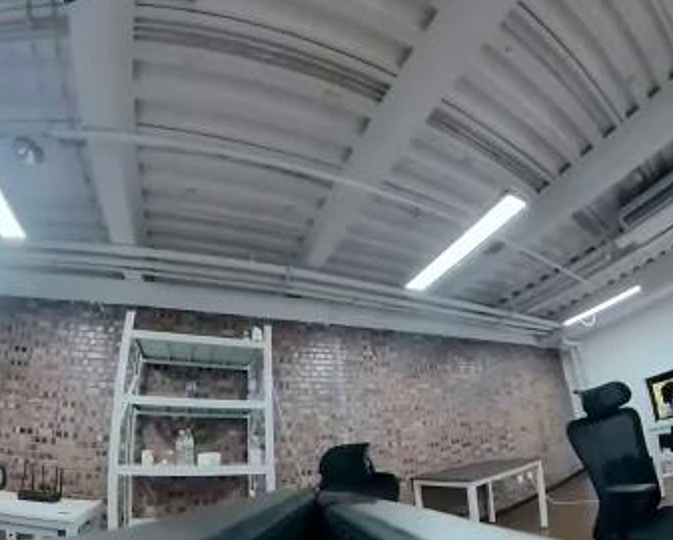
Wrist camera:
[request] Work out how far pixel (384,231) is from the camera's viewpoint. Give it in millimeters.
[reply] 2909 millimeters
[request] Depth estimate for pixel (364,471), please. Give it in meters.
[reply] 1.009 meters
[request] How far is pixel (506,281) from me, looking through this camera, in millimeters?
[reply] 3891 millimeters
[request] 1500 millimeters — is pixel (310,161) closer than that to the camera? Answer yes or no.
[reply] No
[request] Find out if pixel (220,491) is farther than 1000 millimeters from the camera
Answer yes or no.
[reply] Yes
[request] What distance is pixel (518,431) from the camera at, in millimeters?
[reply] 3530 millimeters
